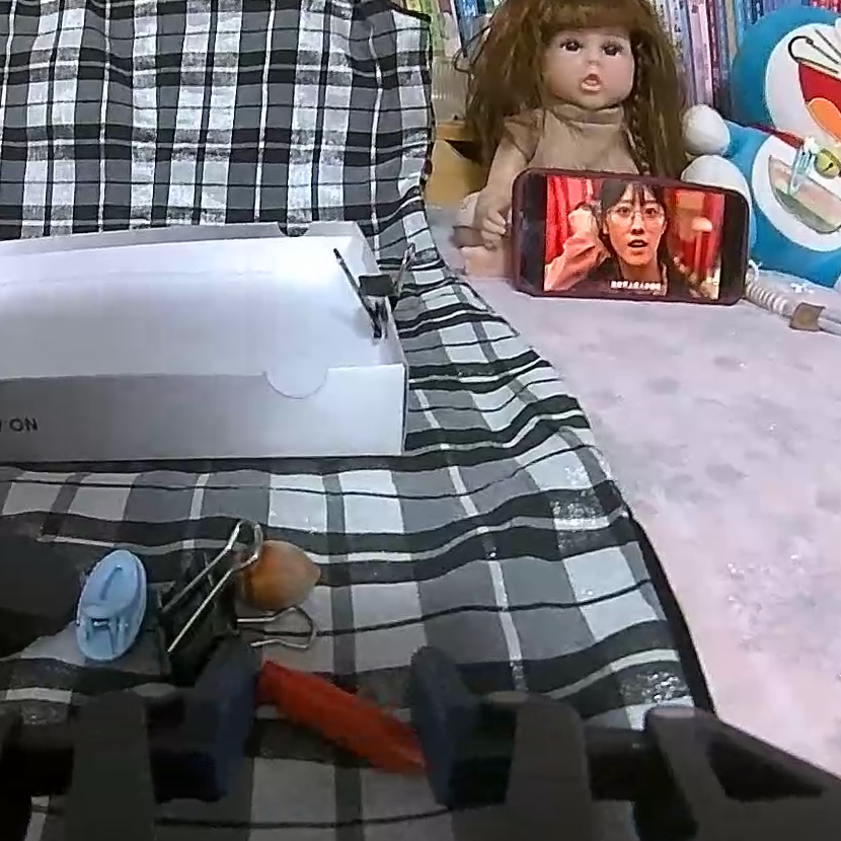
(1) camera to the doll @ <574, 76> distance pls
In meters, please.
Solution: 0.440 meters
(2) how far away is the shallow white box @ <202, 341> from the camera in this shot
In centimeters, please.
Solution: 35.3 centimeters
